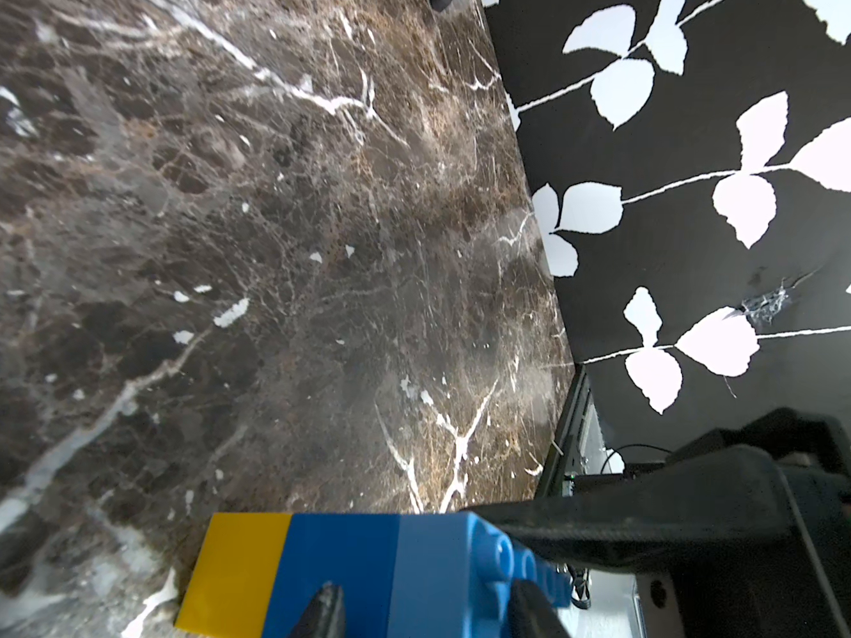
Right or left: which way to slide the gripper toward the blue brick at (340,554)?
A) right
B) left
B
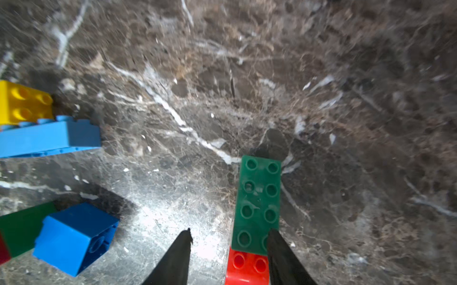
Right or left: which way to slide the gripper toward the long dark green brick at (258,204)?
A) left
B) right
B
